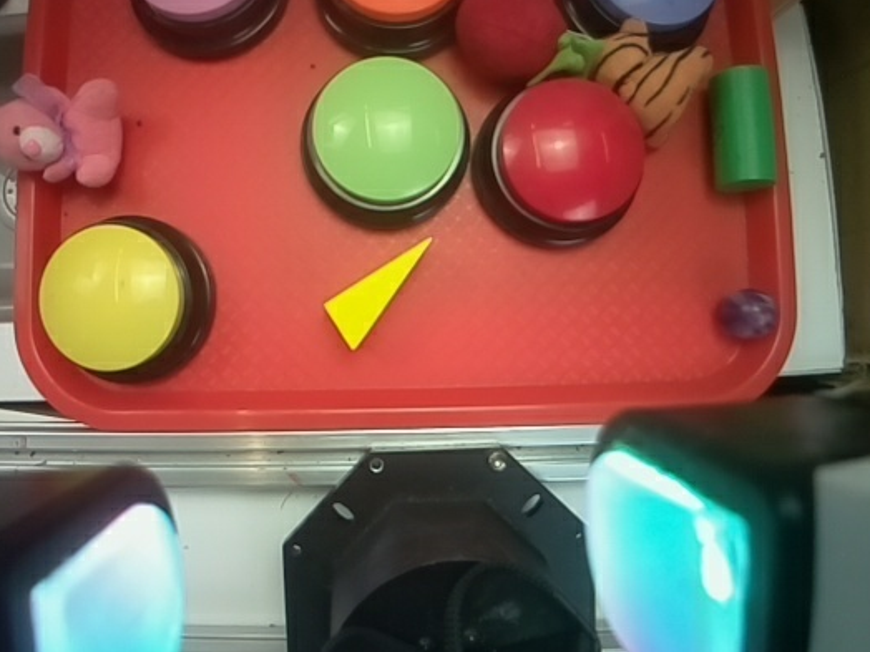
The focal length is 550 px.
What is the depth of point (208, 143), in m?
0.289
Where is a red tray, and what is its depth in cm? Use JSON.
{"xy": [503, 332], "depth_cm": 28.7}
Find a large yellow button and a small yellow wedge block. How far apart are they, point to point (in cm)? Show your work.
Large yellow button: pixel (112, 286), depth ≈ 25.5 cm
Small yellow wedge block: pixel (356, 311), depth ≈ 27.6 cm
Offset across the image ≈ 11.5 cm
Depth offset = 27.6 - 25.5 = 2.1 cm
Straight-line distance = √(offset across the image² + depth offset²) = √(11.5² + 2.1²) = 11.7 cm
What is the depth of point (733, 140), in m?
0.280
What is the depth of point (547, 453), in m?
0.282
